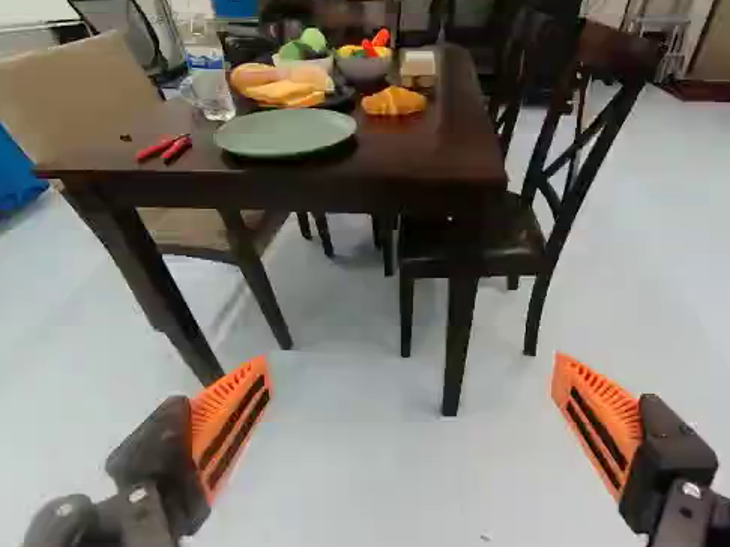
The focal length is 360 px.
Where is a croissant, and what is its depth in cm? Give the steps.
Pixel: (394, 101)
Endpoints: (362, 100), (425, 100)
Apparent span = 425 - 362 = 63 px
Physical span ~ 13.6 cm
Depth = focal length * physical span / apparent span = 360 * 13.6 / 63 = 77.7 cm
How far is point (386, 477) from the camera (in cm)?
85.7
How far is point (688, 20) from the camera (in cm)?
349.0
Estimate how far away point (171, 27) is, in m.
3.356
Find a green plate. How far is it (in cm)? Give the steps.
Pixel: (298, 131)
Endpoints: (214, 139), (354, 128)
Apparent span = sqrt((354 - 214)**2 + (139 - 128)**2) = 140 px
Physical span ~ 23.9 cm
Depth = focal length * physical span / apparent span = 360 * 23.9 / 140 = 61.5 cm
